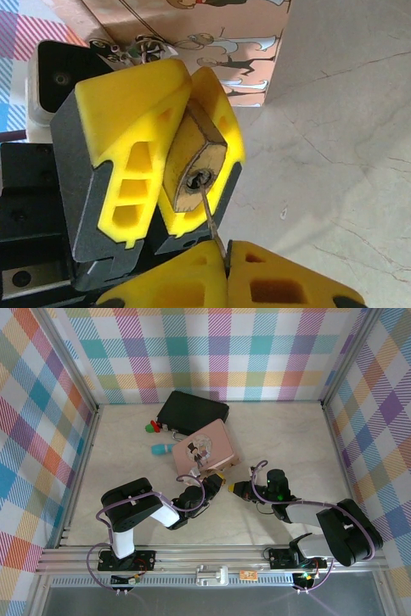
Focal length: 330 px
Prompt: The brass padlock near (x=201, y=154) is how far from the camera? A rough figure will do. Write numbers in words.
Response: Ninety-nine millimetres

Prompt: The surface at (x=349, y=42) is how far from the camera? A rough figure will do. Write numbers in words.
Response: One hundred seventy-five millimetres

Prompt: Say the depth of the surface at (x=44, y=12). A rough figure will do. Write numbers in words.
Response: Six hundred fifty-six millimetres

